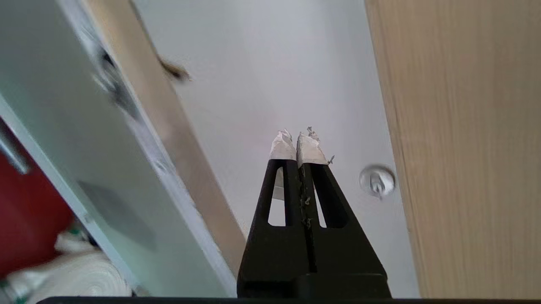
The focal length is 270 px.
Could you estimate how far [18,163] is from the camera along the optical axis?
57.5 centimetres

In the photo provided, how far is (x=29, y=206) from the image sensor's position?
656 millimetres

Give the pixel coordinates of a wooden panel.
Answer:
(465, 147)

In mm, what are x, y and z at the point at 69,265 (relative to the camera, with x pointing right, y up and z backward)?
(-467, -261, -629)

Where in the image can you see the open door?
[63, 147]

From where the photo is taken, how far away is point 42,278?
0.593 meters

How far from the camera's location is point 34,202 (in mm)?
663

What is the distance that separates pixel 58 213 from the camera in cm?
70.1

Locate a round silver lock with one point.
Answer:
(378, 181)

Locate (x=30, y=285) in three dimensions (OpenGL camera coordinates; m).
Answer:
(-0.506, -0.279, -0.573)

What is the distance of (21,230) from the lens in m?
0.637

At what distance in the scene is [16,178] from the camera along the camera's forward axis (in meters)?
0.643

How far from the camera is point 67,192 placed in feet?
1.870
